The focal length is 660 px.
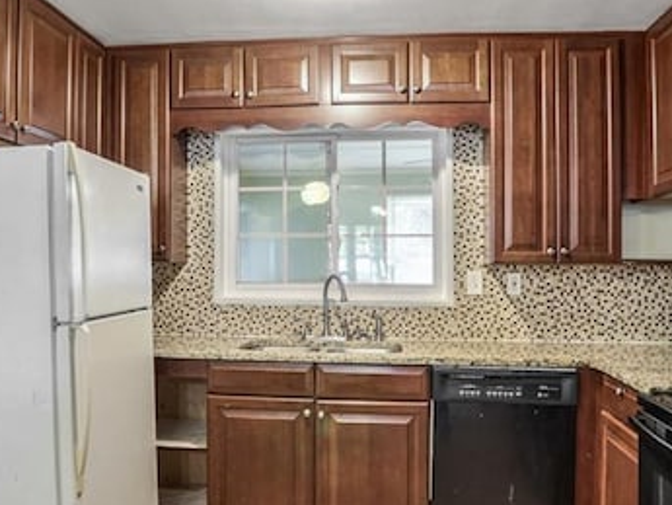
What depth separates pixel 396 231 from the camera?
3543 mm

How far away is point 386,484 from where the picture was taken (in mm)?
2868

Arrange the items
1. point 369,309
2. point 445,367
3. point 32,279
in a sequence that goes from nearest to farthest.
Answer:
point 32,279
point 445,367
point 369,309

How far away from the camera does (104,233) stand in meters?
2.26

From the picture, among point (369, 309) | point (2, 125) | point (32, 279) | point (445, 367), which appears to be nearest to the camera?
point (32, 279)

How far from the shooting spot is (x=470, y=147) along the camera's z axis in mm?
3463

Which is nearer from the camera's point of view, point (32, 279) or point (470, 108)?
point (32, 279)

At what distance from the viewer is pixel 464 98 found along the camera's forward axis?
10.3ft

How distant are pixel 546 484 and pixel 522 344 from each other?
2.46 feet

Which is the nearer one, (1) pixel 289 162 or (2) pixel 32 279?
(2) pixel 32 279

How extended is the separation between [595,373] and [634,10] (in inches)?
60.7

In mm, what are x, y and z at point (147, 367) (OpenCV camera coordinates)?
(-767, 464, 2669)

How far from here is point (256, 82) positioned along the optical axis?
10.6 ft

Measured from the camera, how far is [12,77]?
246 cm

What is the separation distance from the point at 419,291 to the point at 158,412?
152cm

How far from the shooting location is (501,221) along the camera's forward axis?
318cm

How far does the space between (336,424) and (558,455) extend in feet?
3.07

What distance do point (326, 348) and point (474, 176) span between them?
3.85ft

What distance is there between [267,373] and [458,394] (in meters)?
0.83

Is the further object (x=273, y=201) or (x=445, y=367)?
(x=273, y=201)

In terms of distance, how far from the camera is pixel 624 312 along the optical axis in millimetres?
3391

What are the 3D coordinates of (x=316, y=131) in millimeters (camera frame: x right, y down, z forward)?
(-107, -650, 3542)

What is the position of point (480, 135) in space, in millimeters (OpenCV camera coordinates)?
(744, -607, 3449)
